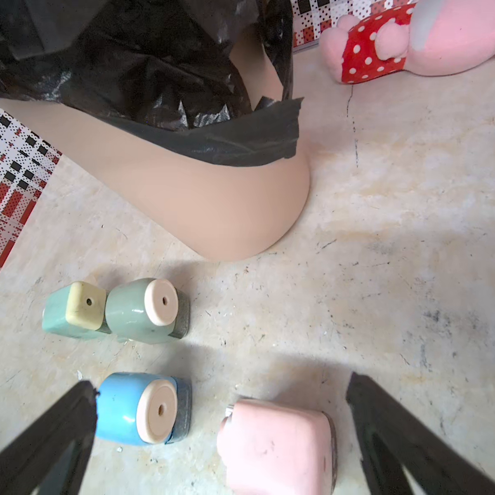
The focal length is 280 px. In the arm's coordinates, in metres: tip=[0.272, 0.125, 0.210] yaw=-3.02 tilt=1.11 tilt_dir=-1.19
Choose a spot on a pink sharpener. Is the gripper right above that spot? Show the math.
Pink sharpener: at (275, 445)
Going straight down, the gripper lands at: (305, 420)
Error right in the image ≈ -0.023 m
Error up in the image ≈ -0.013 m
Image right, in the arm's axes = (cos(yaw), sin(yaw)) = (cos(-3.02), sin(-3.02)) = (-0.993, -0.121)
Image up, in the arm's axes = (-sin(yaw), cos(yaw)) = (0.121, -0.993)
Move = error right * image right + error up * image up = -0.023 * (-0.993, -0.121) + (-0.013) * (0.121, -0.993) = (0.021, 0.016) m
Target = tip + move = (0.272, 0.125) + (0.021, 0.016) = (0.293, 0.141) m
Distance to move = sqrt(0.021^2 + 0.016^2) = 0.026 m
Lined up (within 0.02 m)? 0.026 >= 0.02, so no
